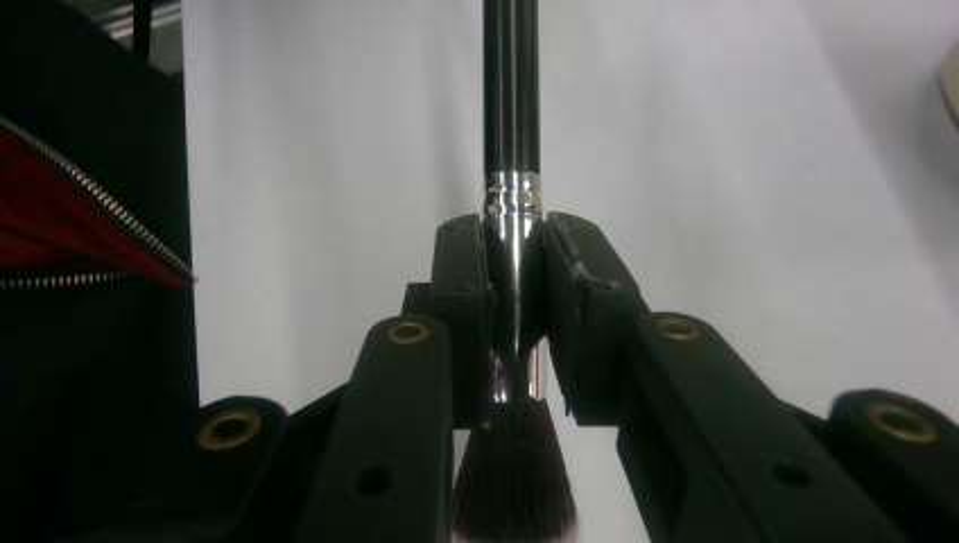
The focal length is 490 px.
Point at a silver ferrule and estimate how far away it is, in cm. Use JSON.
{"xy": [514, 204], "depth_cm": 9.1}
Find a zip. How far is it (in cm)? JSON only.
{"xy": [93, 277], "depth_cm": 20.4}
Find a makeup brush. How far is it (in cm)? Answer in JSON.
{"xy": [514, 505], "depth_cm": 8.5}
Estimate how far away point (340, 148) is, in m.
0.220
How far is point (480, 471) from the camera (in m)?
0.088
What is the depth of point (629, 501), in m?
0.161
